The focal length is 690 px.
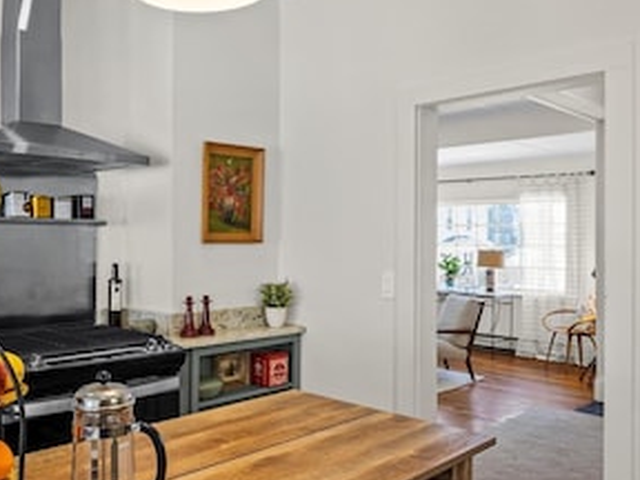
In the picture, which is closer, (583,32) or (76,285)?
(583,32)

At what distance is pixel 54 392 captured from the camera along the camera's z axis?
259cm

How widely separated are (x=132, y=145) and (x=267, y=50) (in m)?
0.90

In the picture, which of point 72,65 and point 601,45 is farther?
point 72,65

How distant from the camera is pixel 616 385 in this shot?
2.58 metres

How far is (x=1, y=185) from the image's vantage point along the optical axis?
3.19m

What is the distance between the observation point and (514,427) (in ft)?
16.9

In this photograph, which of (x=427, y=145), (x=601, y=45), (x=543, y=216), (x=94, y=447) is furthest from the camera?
(x=543, y=216)

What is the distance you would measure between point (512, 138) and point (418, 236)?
11.4 feet

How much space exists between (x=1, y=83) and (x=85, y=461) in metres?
2.18

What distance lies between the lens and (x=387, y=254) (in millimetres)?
3281

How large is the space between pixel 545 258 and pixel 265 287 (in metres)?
5.64

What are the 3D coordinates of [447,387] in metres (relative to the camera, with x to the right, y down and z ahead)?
(1.16, 1.38, 6.54)

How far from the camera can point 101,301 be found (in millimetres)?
3479

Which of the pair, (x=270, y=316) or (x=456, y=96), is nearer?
(x=456, y=96)

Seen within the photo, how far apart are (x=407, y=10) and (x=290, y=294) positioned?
1.53 m

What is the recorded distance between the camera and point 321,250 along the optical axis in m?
3.60

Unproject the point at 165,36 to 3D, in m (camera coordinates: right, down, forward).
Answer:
(-0.78, -1.02, 3.40)

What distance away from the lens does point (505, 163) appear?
28.4 feet

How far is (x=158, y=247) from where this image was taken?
3434 mm

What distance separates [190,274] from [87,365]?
873 millimetres

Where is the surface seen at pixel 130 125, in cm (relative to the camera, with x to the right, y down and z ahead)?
(-99, -59, 348)

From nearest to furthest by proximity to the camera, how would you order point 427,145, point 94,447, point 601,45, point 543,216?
point 94,447, point 601,45, point 427,145, point 543,216
